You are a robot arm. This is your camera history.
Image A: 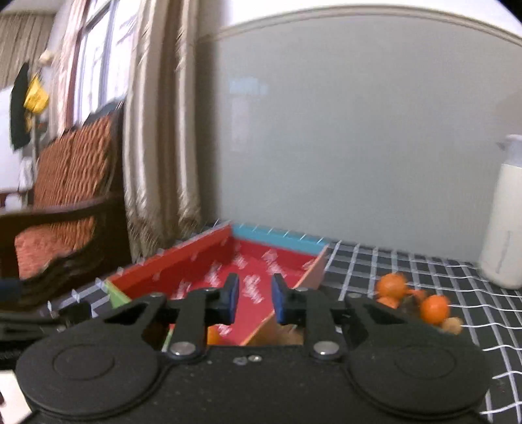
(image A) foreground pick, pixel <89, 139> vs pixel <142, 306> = pixel <142, 306>
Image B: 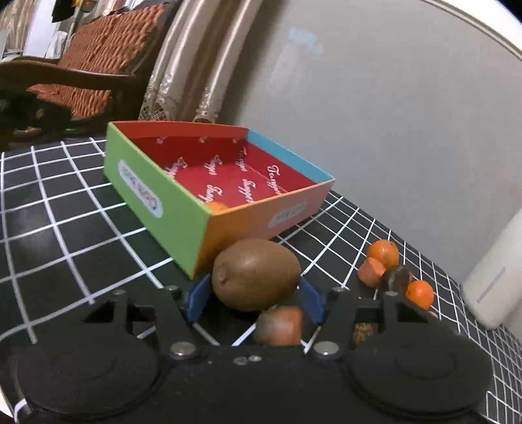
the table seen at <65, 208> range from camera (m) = 0.159
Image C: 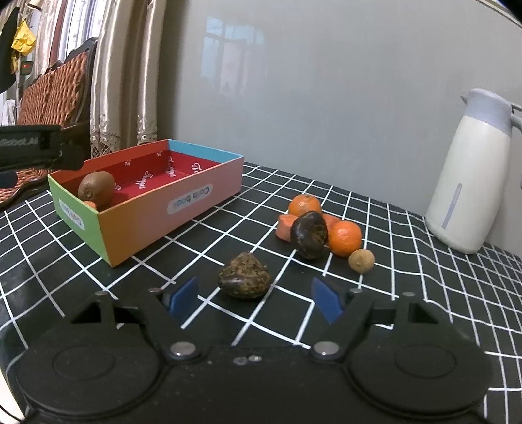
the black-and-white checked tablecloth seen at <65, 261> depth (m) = 0.185
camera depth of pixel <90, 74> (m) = 0.539
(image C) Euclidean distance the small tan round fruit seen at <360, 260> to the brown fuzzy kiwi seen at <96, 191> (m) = 0.305
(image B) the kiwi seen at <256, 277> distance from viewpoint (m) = 0.120
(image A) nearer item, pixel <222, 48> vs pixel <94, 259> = pixel <222, 48>
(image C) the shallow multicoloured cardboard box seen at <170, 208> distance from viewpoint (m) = 0.239
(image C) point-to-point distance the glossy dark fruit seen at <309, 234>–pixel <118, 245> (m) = 0.181
